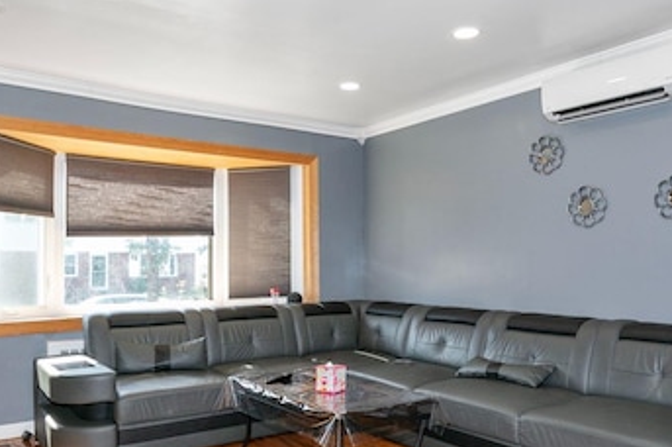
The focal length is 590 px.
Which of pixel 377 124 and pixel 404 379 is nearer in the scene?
pixel 404 379

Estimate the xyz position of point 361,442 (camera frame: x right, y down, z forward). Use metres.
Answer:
(0.18, 1.58, 4.10)

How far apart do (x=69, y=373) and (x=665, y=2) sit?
3.96 m

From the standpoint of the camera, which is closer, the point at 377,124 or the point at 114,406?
the point at 114,406

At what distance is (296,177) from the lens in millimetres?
5916

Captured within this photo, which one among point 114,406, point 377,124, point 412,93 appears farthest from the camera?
point 377,124

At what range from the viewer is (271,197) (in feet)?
19.1

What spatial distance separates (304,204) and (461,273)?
171cm

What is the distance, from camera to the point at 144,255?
204 inches

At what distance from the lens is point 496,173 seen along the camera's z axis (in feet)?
15.6

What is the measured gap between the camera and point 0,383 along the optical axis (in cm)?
411

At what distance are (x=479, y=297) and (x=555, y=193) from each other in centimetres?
104

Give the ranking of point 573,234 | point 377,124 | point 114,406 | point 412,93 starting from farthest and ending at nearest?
point 377,124, point 412,93, point 573,234, point 114,406

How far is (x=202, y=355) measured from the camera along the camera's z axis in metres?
4.48

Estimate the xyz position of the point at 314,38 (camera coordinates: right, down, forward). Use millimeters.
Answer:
(-131, -1103, 3723)

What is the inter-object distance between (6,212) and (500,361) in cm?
373

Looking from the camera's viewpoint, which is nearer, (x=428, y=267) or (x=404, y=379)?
(x=404, y=379)

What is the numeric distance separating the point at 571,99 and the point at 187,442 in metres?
3.38

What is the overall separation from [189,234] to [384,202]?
1.91 meters

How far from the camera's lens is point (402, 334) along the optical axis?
4962mm

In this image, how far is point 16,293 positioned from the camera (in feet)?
14.6

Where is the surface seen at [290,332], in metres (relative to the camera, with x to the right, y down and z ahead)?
(-0.39, 0.94, 4.99)

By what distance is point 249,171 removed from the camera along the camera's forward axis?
5.73 m
